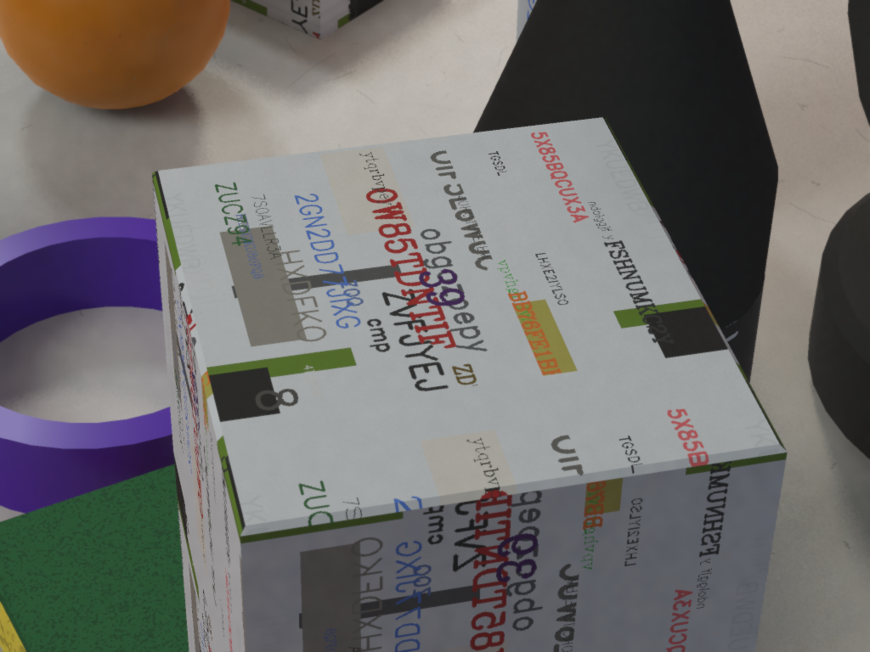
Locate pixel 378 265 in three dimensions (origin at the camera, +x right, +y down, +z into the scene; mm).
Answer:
(-8, -8, 291)

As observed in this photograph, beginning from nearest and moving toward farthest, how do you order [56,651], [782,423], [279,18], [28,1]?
[56,651]
[782,423]
[28,1]
[279,18]

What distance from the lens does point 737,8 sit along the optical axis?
73.4cm

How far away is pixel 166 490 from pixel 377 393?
0.242 m

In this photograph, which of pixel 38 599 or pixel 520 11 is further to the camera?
pixel 520 11

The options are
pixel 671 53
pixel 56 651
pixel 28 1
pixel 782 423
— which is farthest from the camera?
pixel 28 1

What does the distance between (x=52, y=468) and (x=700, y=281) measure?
0.630 ft

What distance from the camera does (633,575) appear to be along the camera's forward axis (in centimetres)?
27.2

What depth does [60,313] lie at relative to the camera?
0.598m

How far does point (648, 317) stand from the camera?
0.929 feet

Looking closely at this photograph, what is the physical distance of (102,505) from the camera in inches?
19.67

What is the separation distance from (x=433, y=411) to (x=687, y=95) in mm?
137

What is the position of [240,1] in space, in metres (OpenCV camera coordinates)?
(-0.065, -0.108, 0.723)

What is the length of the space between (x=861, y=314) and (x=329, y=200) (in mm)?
275

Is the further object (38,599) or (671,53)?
(38,599)

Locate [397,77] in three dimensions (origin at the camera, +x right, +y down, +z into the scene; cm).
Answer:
(-1.2, -7.9, 69.1)

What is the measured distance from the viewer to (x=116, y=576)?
482 mm

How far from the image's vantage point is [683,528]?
0.881 feet

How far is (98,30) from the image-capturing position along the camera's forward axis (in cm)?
63.1

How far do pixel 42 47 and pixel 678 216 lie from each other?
29.9cm

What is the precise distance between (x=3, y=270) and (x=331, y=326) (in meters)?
0.314

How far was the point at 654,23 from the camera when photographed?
0.380m

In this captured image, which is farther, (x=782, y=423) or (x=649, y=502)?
(x=782, y=423)
